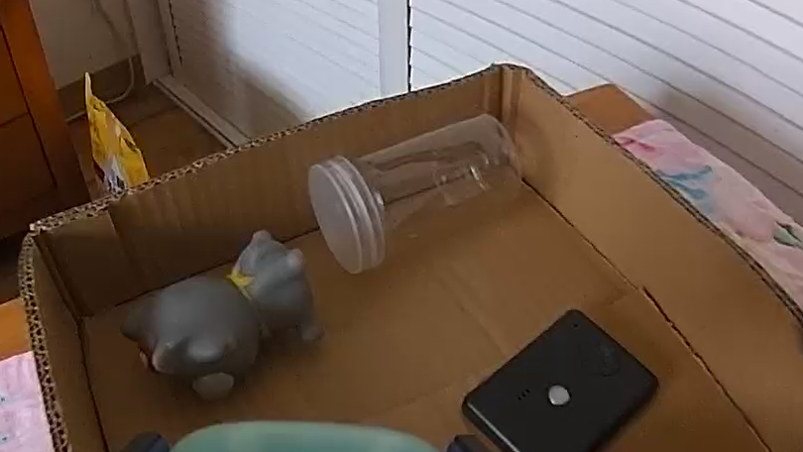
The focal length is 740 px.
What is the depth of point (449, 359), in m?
0.31
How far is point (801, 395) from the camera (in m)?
0.23
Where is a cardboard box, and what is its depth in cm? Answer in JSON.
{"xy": [596, 237], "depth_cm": 33.8}
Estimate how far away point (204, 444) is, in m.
0.13
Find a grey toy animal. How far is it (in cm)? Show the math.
Position in the image: (199, 330)
Opposite edges: (150, 367), (305, 275)
Apparent size = sqrt((305 - 150)^2 + (367 - 275)^2) = 180 px
Real size ≈ 7.1 cm
Distance = focal length * real size / apparent size = 740 * 7.1 / 180 = 29.2 cm
